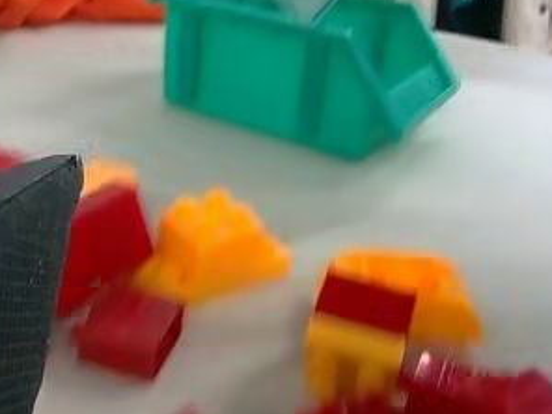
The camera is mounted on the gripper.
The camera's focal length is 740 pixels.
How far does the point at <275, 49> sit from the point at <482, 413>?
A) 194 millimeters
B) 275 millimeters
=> B) 275 millimeters
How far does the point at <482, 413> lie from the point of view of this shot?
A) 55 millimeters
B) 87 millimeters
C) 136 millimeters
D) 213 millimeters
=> D) 213 millimeters
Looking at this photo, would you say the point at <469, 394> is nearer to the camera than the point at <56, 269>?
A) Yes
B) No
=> B) No
